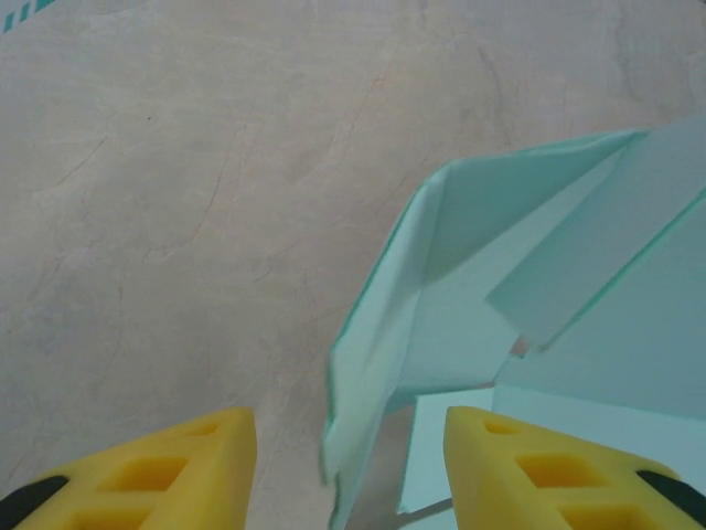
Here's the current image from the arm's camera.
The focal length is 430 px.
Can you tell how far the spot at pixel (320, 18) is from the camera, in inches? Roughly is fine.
The camera sees the spot at pixel (320, 18) at a depth of 12 inches.
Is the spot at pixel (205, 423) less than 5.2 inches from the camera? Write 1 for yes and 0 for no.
1
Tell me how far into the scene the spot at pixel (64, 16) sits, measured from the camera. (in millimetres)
The estimated depth of the spot at pixel (64, 16) from the camera is 254 millimetres.
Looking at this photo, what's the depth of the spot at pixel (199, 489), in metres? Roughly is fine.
The spot at pixel (199, 489) is at a depth of 0.06 metres.
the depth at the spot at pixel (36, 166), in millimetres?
In camera coordinates, the spot at pixel (36, 166) has a depth of 206 millimetres.
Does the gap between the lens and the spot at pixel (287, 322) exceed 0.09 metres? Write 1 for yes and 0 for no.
1
